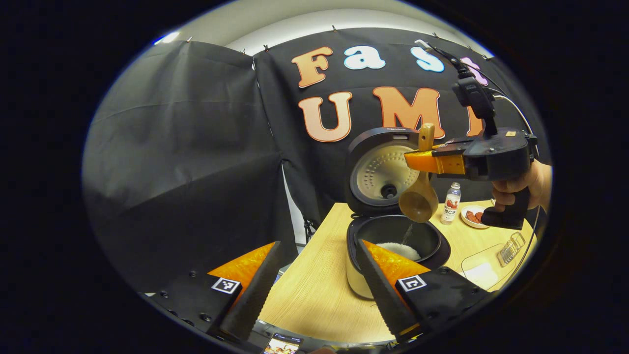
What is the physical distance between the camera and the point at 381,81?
0.596 meters

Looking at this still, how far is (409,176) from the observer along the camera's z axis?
1.108 ft

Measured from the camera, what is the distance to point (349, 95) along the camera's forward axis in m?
0.699

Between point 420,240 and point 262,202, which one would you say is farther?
point 262,202

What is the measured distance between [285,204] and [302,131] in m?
0.585

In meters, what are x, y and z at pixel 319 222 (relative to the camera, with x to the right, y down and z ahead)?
(0.038, 0.371, 1.173)

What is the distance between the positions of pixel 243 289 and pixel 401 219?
425 mm

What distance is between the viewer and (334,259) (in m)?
0.447

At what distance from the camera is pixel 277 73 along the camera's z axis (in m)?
0.826

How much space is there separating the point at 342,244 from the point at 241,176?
0.588 m

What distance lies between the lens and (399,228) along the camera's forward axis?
38.3 cm

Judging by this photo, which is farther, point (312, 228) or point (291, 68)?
point (312, 228)

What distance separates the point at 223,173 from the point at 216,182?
0.059 meters

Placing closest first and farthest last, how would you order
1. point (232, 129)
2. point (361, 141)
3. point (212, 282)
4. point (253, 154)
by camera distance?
point (212, 282)
point (361, 141)
point (232, 129)
point (253, 154)

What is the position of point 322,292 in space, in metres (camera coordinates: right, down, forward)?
(0.021, 0.334, 0.312)

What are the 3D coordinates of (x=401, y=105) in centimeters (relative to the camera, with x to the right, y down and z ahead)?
(42.4, -41.3, 59.7)

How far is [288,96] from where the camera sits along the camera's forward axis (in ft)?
2.883

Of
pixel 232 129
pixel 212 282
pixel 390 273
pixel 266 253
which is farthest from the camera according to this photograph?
pixel 232 129

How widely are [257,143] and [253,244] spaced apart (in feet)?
2.190

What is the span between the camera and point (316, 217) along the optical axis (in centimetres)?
116.4

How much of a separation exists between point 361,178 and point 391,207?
0.450ft

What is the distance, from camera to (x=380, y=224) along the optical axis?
1.296ft

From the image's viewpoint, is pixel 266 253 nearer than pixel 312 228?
Yes
